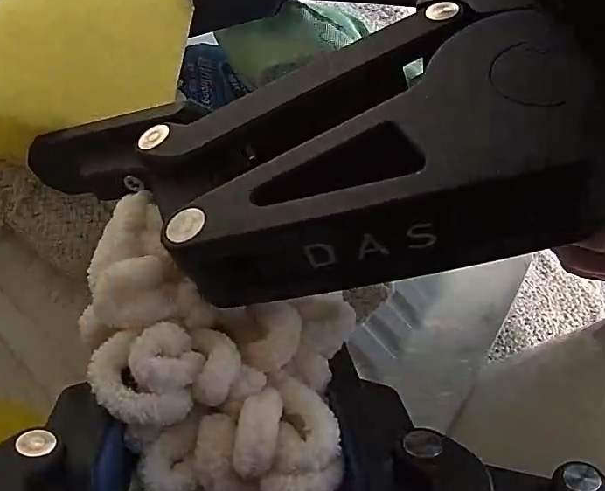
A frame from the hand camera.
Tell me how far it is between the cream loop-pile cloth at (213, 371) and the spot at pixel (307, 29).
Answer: About 0.117 m
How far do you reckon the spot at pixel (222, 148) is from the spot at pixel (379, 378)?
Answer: About 0.122 m
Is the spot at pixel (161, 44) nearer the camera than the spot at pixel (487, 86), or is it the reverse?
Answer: The spot at pixel (487, 86)
